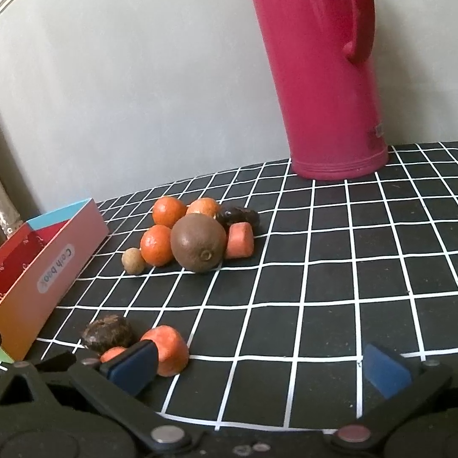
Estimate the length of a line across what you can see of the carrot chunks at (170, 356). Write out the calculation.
Real span ~ 3.5 cm
Edge pixels: (155, 327), (179, 373)
Apparent span = sqrt((179 - 155)**2 + (373 - 327)**2) = 52 px
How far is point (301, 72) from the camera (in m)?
0.30
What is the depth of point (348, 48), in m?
0.26
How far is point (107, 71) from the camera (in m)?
0.42
